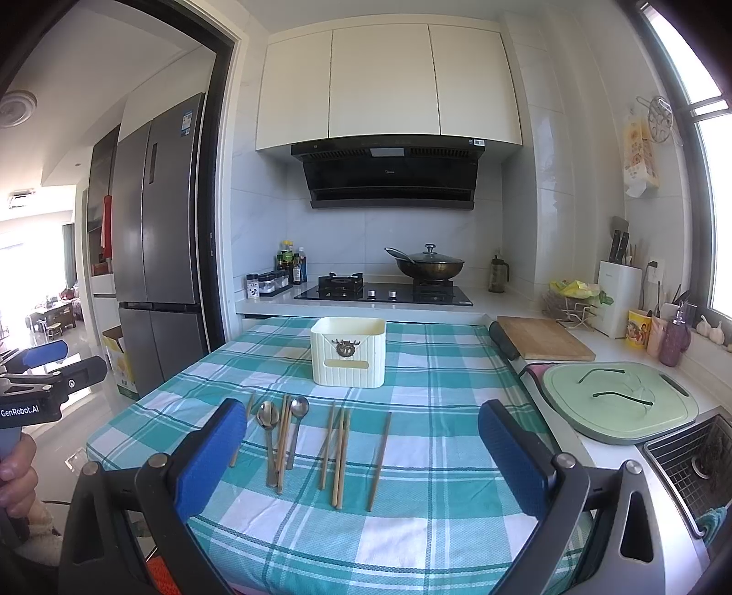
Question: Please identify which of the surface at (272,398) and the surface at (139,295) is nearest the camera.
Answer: the surface at (272,398)

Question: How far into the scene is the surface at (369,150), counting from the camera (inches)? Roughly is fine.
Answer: 45 in

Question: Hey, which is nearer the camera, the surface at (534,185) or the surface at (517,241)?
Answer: the surface at (534,185)

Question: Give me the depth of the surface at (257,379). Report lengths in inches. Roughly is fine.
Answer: 25 in

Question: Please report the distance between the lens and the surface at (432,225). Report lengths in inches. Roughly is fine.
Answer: 57 in

